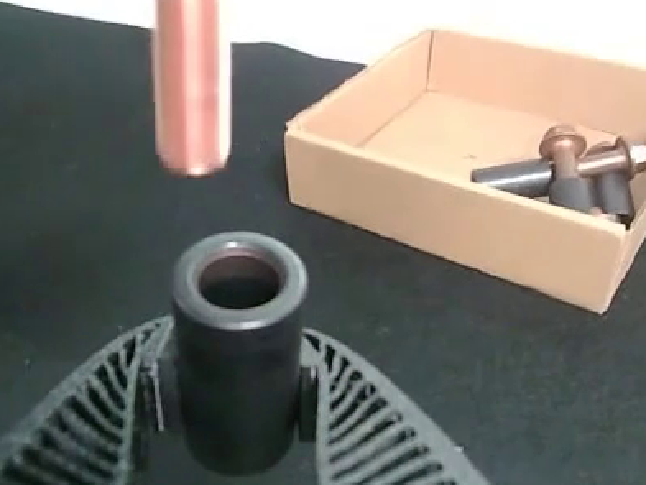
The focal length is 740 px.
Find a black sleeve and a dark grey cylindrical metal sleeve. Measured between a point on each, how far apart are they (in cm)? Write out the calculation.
Black sleeve: at (235, 415), depth ≈ 11.4 cm
Dark grey cylindrical metal sleeve: at (235, 374), depth ≈ 10.7 cm
Offset across the image ≈ 0.7 cm
Depth offset = 11.4 - 10.7 = 0.7 cm
Total distance = √(offset across the image² + depth offset²) = √(0.7² + 0.7²) = 1.0 cm
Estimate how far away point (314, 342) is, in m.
0.126
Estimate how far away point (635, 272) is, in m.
0.301
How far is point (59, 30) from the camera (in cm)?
60.6
